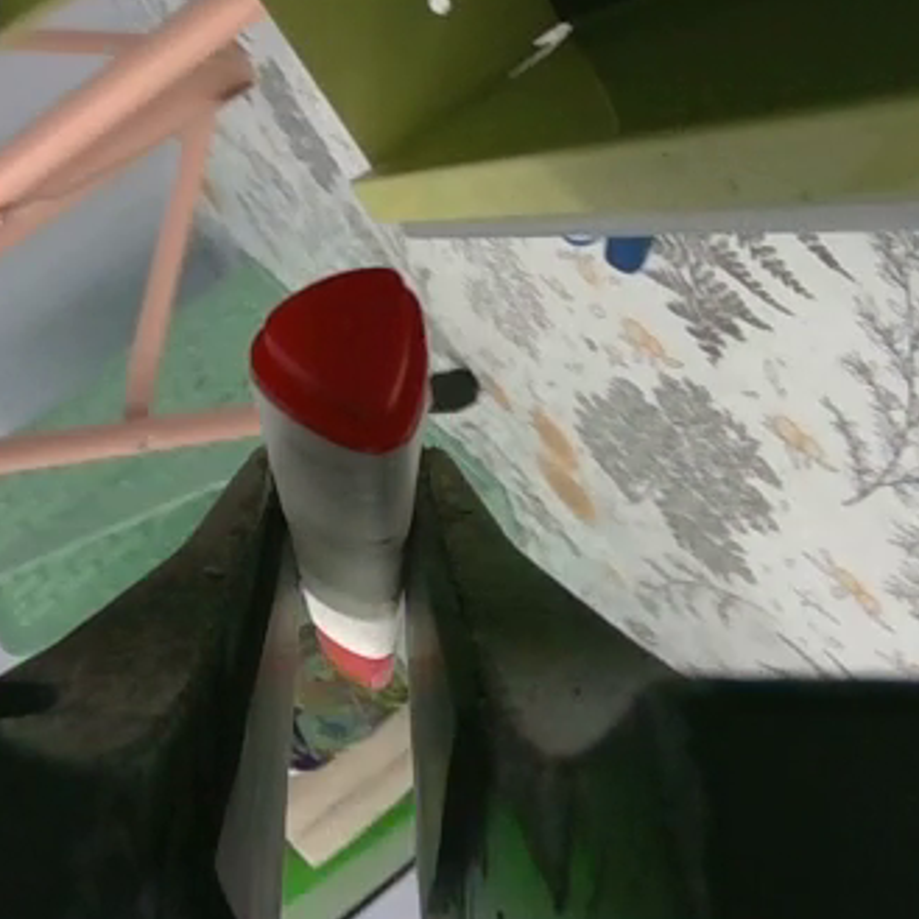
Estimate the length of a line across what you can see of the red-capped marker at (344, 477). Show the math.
True size ≈ 1.3 cm
Edge pixels: (275, 477), (414, 477)
Size in pixels = 414 - 275 = 139 px
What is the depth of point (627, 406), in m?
0.418
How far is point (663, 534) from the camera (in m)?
0.468
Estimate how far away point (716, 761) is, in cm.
3.3
